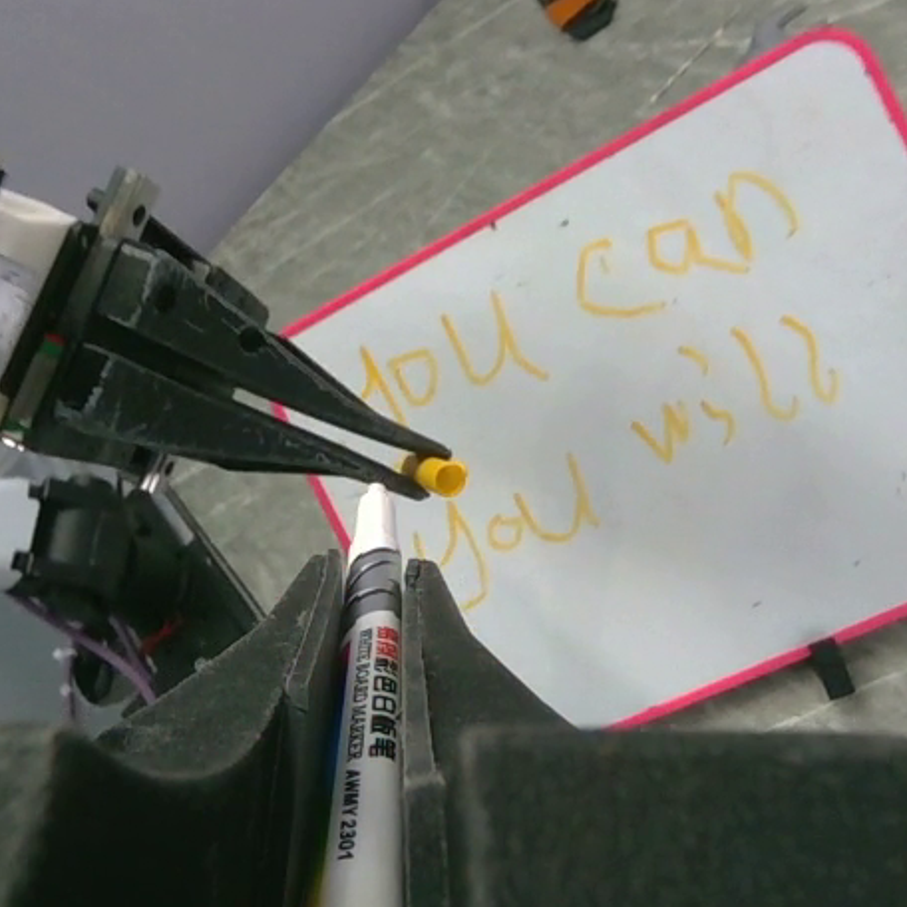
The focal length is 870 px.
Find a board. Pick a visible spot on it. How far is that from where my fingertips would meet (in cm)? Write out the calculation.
Where the fingertips would meet: pixel (375, 574), depth: about 14.9 cm
Board: pixel (701, 349), depth: about 43.7 cm
Ahead = object depth - fingertip depth = 43.7 - 14.9 = 28.8 cm
Right of the fingertips: about 15.4 cm
Down from the fingertips: about -7.8 cm
Straight-line distance = sqrt(ahead^2 + right^2 + down^2) = sqrt(28.8^2 + 15.4^2 + (-7.8)^2) = 33.6 cm
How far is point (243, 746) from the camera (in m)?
0.07
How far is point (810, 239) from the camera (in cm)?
42.2
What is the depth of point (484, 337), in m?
0.46
